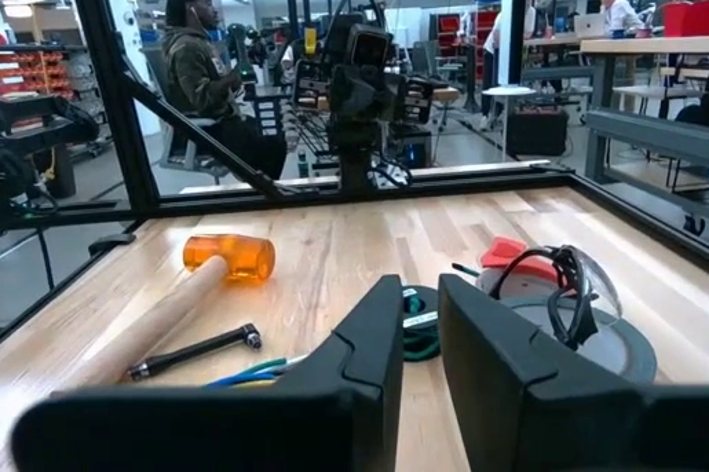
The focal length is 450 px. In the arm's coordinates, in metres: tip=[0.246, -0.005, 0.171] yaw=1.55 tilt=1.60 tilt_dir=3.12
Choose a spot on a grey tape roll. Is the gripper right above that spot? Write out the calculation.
Grey tape roll: at (638, 357)
Spot straight below the gripper: below the image
Offset right in the image: about 0.129 m
Offset up in the image: about 0.109 m
Image right, in the arm's axes = (cos(yaw), sin(yaw)) = (cos(1.55), sin(1.55)) = (0.021, 1.000)
Image up, in the arm's axes = (-sin(yaw), cos(yaw)) = (-1.000, 0.021)
Move = offset right * image right + offset up * image up = 0.129 * (0.021, 1.000) + 0.109 * (-1.000, 0.021) = (-0.106, 0.131) m
New position = tip + move = (0.246, -0.005) + (-0.106, 0.131) = (0.140, 0.126) m
Distance to move = sqrt((-0.106)^2 + 0.131^2) = 0.169 m
Lined up (within 0.02 m)? 0.169 >= 0.02, so no
